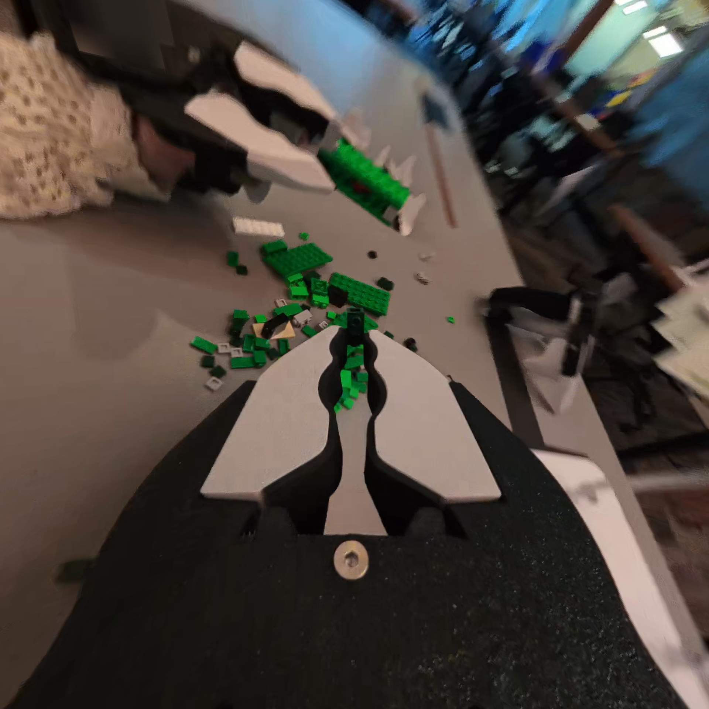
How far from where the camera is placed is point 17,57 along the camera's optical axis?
0.553 ft

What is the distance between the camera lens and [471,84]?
385.8 centimetres

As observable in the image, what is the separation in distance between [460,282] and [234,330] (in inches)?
12.96

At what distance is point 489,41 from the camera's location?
3368 mm

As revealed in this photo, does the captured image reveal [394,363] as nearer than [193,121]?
Yes

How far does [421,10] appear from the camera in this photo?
201.3 cm

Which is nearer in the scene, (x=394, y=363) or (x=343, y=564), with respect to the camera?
(x=343, y=564)

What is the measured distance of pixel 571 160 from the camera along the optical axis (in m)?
2.66

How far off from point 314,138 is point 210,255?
12.7cm

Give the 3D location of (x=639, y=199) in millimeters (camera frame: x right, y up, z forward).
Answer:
(3563, 1933, 3720)

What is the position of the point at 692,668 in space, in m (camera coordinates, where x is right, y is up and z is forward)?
(0.268, -0.249, 0.235)

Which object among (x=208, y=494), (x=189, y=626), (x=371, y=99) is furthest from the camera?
(x=371, y=99)

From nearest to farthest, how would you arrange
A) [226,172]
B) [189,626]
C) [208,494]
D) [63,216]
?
[189,626] < [208,494] < [226,172] < [63,216]

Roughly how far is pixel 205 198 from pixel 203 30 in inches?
4.89

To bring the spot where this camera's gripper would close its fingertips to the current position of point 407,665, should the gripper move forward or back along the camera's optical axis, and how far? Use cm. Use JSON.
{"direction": "back", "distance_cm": 10.4}

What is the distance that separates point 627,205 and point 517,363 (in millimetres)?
5147

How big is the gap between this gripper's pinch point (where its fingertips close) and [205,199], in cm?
24.4

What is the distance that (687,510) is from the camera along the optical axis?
1.60 meters

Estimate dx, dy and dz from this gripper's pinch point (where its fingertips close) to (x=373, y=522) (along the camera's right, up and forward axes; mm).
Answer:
(13, -126, 64)

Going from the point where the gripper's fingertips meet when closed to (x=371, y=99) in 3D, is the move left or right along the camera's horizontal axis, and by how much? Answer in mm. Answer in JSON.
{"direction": "right", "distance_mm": 41}

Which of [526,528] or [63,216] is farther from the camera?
[63,216]

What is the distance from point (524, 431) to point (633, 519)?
16.3 cm

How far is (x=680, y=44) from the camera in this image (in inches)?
150.42

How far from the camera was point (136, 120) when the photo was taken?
193 millimetres

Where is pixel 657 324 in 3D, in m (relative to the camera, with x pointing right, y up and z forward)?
(0.213, 0.021, 0.209)

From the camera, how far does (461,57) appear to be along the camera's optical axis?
4057mm

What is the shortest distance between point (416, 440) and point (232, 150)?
7.60 inches
